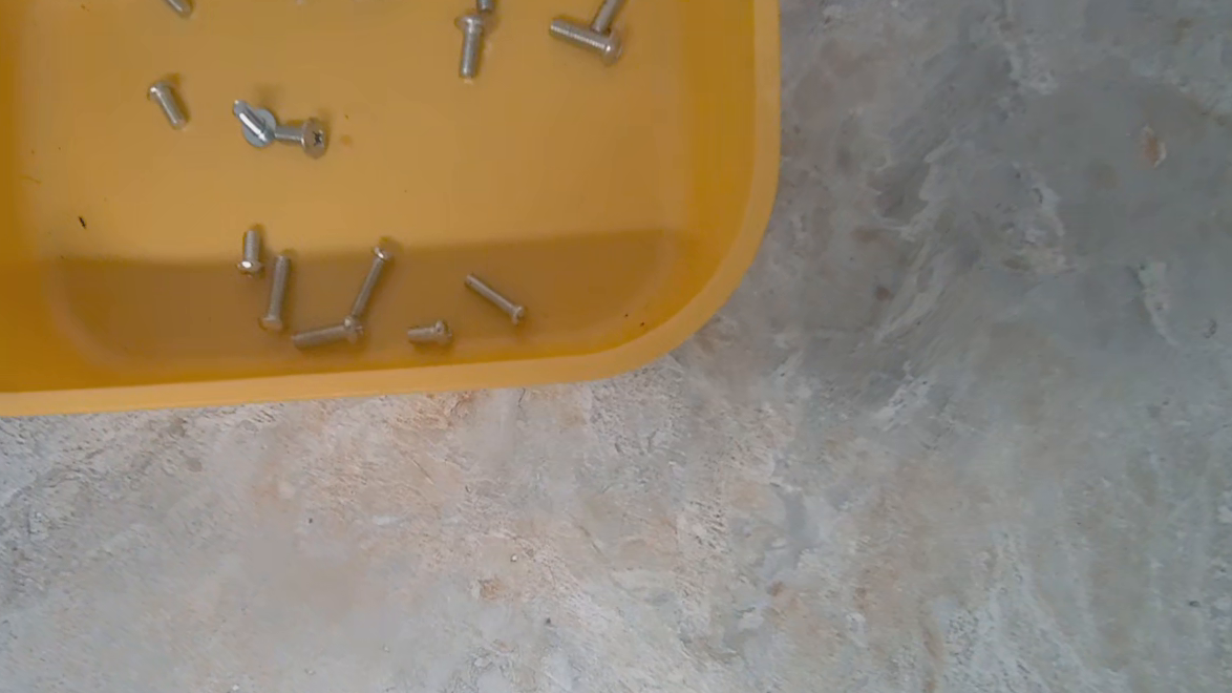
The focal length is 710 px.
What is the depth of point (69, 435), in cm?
25.8
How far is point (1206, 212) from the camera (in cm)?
21.7
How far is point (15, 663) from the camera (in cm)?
26.2
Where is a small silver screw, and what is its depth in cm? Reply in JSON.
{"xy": [566, 26], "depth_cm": 23.0}
